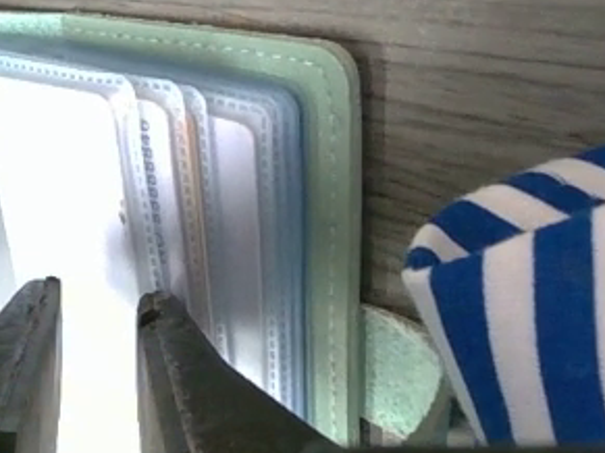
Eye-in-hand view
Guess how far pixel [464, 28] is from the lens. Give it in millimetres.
Around 117 millimetres.
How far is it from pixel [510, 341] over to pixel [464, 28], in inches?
That's roughly 1.7 inches.
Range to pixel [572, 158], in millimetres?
110 millimetres, roughly.
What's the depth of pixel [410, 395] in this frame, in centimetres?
I'd say 14.6 centimetres.
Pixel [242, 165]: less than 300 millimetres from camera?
yes
